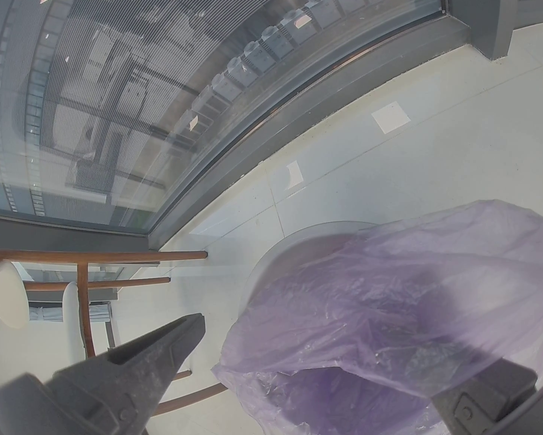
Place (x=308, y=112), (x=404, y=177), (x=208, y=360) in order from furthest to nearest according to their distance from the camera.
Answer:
(x=208, y=360), (x=308, y=112), (x=404, y=177)

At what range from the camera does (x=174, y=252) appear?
0.53 meters

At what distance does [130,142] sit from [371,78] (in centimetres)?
63.1

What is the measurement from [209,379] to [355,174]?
2.722 ft

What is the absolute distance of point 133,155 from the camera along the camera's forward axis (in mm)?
511

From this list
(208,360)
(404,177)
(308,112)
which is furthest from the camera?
(208,360)

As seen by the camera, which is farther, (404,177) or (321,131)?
(321,131)

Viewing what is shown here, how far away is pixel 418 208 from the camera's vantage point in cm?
28.0

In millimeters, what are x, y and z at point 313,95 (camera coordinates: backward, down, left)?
(-407, -293, -94)

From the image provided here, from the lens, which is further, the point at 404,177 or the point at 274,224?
the point at 274,224

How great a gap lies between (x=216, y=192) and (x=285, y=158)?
0.27 m

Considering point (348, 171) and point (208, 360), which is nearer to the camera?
point (348, 171)

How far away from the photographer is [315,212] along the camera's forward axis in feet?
1.35

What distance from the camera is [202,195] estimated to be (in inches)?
25.17

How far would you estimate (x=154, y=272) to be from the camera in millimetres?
914

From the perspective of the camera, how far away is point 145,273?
100.0 cm

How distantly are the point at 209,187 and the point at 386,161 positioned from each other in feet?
1.70

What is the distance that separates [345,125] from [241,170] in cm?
31.2

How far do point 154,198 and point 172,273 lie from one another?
0.32 metres

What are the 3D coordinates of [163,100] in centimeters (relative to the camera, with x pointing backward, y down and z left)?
(-39.5, -27.8, 26.4)

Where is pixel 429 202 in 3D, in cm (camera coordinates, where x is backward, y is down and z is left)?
(-26.8, -2.9, -27.4)

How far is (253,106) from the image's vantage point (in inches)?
18.94

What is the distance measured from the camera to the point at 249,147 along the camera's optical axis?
0.52 m
